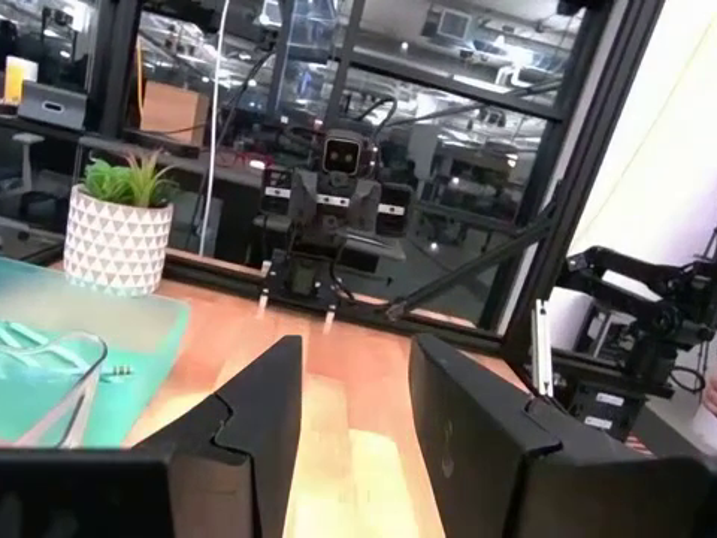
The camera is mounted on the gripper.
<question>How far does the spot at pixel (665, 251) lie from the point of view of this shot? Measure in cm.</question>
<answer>314.6 centimeters.</answer>
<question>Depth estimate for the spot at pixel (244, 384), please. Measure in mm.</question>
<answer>77 millimeters.</answer>
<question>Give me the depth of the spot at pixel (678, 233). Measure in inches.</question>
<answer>123.0 inches.</answer>
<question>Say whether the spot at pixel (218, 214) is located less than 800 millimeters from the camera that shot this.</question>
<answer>Nope.</answer>
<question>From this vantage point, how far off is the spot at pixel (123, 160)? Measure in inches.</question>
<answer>42.8 inches.</answer>
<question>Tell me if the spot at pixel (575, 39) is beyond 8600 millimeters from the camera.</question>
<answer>Nope.</answer>
